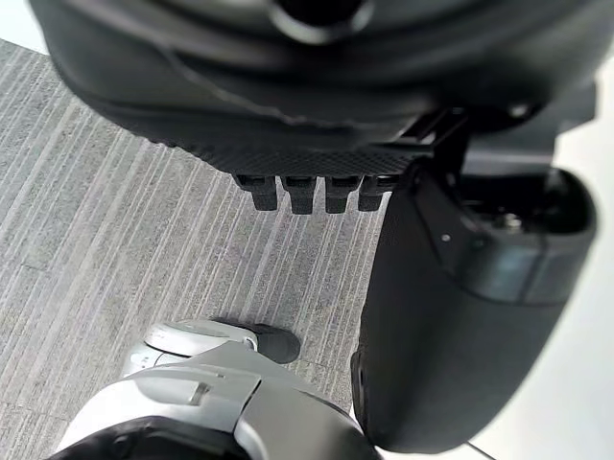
Between pixel (x=463, y=247) and the grey striped floor at pixel (x=116, y=191), the nearer to the camera turns out to be pixel (x=463, y=247).
The depth of pixel (x=305, y=395) is 11 cm.
In the comparison between pixel (x=401, y=57) and pixel (x=60, y=192), the closer to the camera is pixel (x=401, y=57).
The camera is separated from pixel (x=596, y=247) by 24 cm.
The distance from the camera to pixel (x=279, y=277) comes out to 59 cm.
